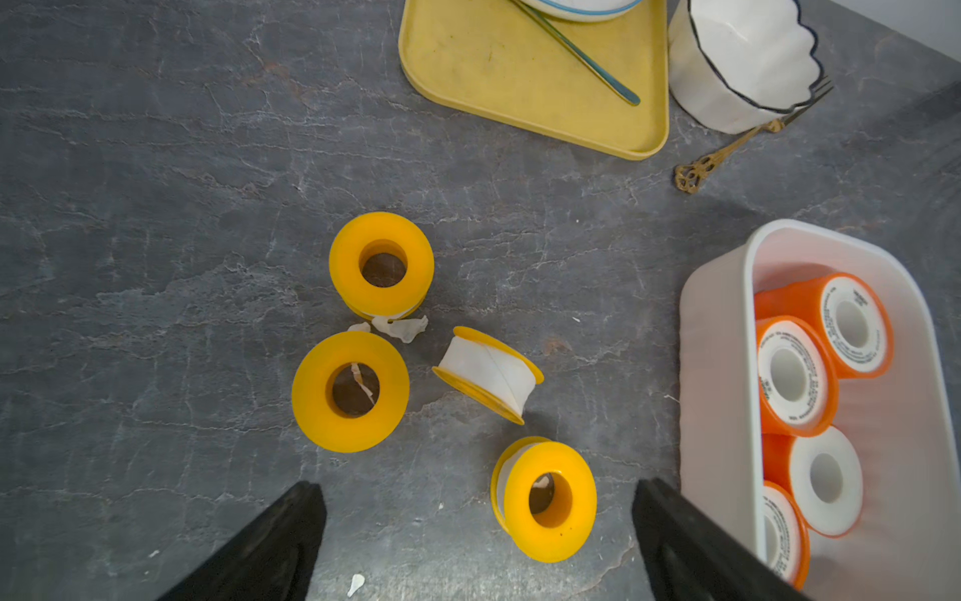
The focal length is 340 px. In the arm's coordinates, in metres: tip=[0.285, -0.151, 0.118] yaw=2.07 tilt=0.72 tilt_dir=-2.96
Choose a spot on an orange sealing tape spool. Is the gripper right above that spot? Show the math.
Orange sealing tape spool: pixel (796, 368)
Where the gripper would land: (427, 433)
Offset right in the image ≈ 0.233 m
Offset up in the image ≈ 0.036 m
Image right, in the arm's axes = (cos(yaw), sin(yaw)) = (cos(2.07), sin(2.07)) = (-0.479, 0.878)
Image up, in the arm's axes = (-sin(yaw), cos(yaw)) = (-0.878, -0.479)
Move = offset right * image right + offset up * image up = 0.233 * (-0.479, 0.878) + 0.036 * (-0.878, -0.479) = (-0.143, 0.187) m
Target = tip + move = (0.285, -0.151) + (-0.143, 0.187) = (0.142, 0.036) m
Distance to move = sqrt((-0.143)^2 + 0.187^2) = 0.235 m
Lined up (within 0.02 m)? 0.235 >= 0.02, so no
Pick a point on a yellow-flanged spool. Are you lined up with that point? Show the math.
Yellow-flanged spool: pixel (552, 533)
Where the gripper would land: (427, 433)
Offset right in the image ≈ 0.068 m
Offset up in the image ≈ -0.049 m
Image right, in the arm's axes = (cos(yaw), sin(yaw)) = (cos(2.07), sin(2.07)) = (-0.479, 0.878)
Image up, in the arm's axes = (-sin(yaw), cos(yaw)) = (-0.878, -0.479)
Move = offset right * image right + offset up * image up = 0.068 * (-0.479, 0.878) + (-0.049) * (-0.878, -0.479) = (0.010, 0.083) m
Target = tip + move = (0.285, -0.151) + (0.010, 0.083) = (0.295, -0.068) m
Distance to move = sqrt(0.010^2 + 0.083^2) = 0.084 m
Lined up (within 0.02 m)? 0.084 >= 0.02, so no
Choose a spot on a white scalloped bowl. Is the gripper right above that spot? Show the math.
White scalloped bowl: pixel (746, 69)
Where the gripper would land: (427, 433)
Offset right in the image ≈ 0.291 m
Offset up in the image ≈ 0.300 m
Image right, in the arm's axes = (cos(yaw), sin(yaw)) = (cos(2.07), sin(2.07)) = (-0.479, 0.878)
Image up, in the arm's axes = (-sin(yaw), cos(yaw)) = (-0.878, -0.479)
Move = offset right * image right + offset up * image up = 0.291 * (-0.479, 0.878) + 0.300 * (-0.878, -0.479) = (-0.403, 0.112) m
Target = tip + move = (0.285, -0.151) + (-0.403, 0.112) = (-0.118, -0.039) m
Distance to move = sqrt((-0.403)^2 + 0.112^2) = 0.418 m
Lined up (within 0.02 m)? 0.418 >= 0.02, so no
